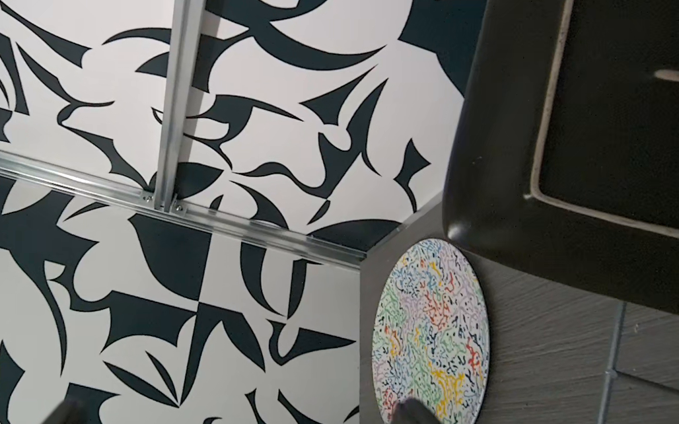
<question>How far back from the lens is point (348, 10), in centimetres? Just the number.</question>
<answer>46.6</answer>
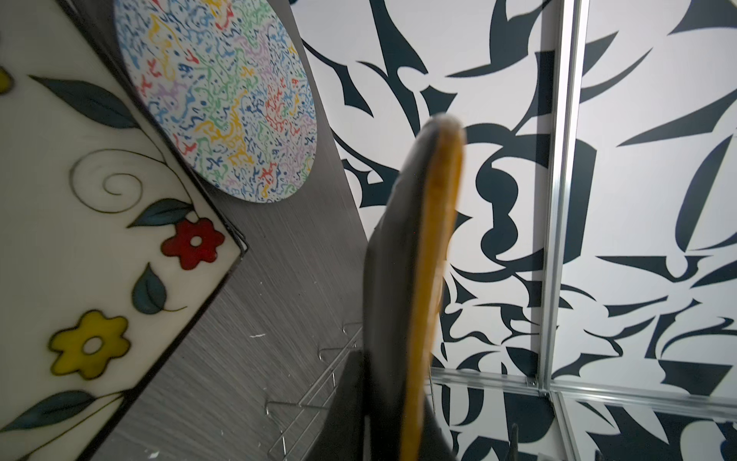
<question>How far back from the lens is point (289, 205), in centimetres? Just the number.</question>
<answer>37.4</answer>
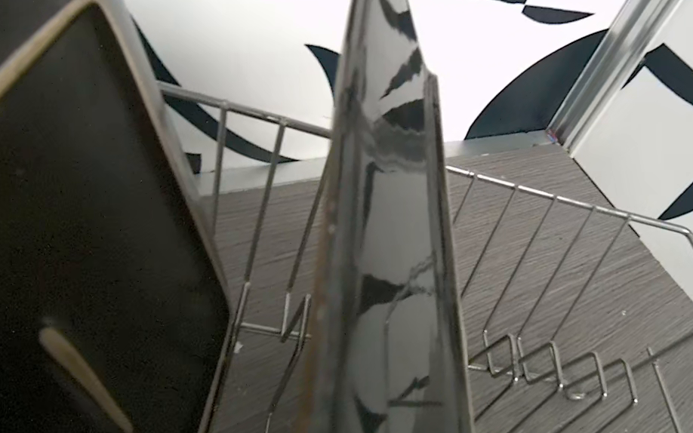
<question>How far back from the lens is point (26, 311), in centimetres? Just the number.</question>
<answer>12.0</answer>
